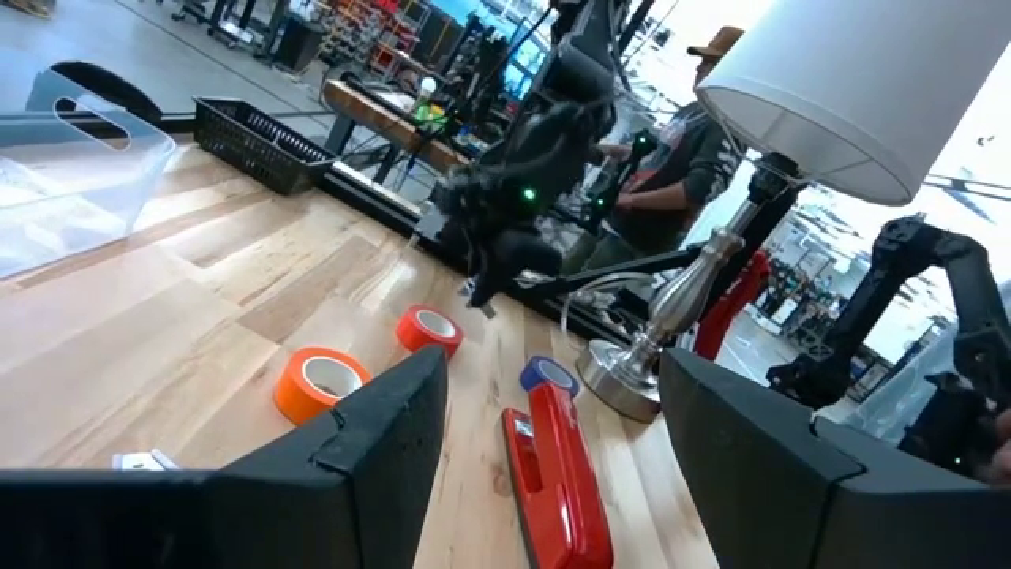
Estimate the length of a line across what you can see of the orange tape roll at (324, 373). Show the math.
Actual size: about 5.9 cm
Edge pixels: (276, 405), (347, 355)
Size in pixels = sqrt((347 - 276)^2 + (405 - 355)^2) = 87 px
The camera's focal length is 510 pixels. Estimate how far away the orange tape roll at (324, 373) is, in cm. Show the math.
Distance = focal length * actual size / size in pixels = 510 * 5.9 / 87 = 34.6 cm
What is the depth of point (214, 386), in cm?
32.5
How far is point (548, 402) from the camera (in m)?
0.433
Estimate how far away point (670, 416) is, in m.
0.100
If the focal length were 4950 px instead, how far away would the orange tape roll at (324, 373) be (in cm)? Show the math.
Distance = focal length * actual size / size in pixels = 4950 * 5.9 / 87 = 335.7 cm
